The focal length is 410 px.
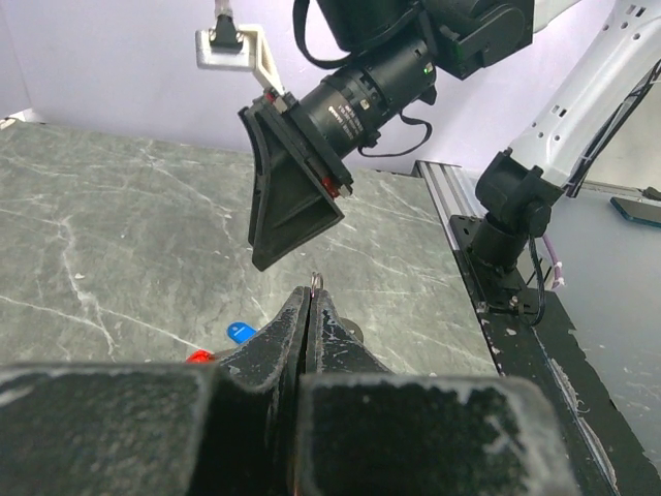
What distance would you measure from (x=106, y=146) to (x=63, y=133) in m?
0.08

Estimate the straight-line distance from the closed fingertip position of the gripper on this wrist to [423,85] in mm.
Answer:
232

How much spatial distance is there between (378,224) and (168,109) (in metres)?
0.44

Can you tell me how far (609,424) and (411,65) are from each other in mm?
382

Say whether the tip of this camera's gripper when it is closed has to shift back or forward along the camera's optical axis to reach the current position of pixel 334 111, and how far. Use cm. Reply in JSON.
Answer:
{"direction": "forward", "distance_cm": 14.8}

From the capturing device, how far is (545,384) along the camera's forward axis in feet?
1.36

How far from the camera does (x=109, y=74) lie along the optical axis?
2.238ft

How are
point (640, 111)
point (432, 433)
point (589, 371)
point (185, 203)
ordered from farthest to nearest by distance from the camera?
point (640, 111), point (185, 203), point (589, 371), point (432, 433)

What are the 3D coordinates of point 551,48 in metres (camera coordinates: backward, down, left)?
(-0.665, -0.337, -0.369)

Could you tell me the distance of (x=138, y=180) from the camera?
0.59 metres

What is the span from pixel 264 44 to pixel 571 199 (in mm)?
709

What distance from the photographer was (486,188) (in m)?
0.49

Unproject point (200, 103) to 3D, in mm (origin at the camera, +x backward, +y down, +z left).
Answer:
(-714, -260, 228)

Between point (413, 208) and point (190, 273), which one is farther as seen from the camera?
point (413, 208)

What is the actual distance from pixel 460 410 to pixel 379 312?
43.3 cm

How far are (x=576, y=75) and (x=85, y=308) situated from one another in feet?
1.84

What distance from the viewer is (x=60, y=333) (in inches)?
14.65

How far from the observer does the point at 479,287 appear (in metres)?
0.51

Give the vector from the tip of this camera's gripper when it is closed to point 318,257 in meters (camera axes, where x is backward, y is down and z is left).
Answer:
(-0.369, -0.010, 0.015)

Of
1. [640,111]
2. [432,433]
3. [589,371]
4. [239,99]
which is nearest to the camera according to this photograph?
[432,433]

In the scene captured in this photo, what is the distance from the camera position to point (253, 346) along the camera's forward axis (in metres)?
0.09

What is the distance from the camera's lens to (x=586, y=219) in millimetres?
720

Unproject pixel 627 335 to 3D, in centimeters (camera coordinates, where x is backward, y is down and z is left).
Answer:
(-49.5, 10.5, -36.9)

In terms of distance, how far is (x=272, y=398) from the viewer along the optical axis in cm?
5.2

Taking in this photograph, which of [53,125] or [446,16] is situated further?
[53,125]

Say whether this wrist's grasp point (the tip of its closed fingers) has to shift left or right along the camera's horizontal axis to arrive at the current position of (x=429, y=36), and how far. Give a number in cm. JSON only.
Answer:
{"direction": "right", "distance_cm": 7.1}

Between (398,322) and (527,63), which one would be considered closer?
(398,322)
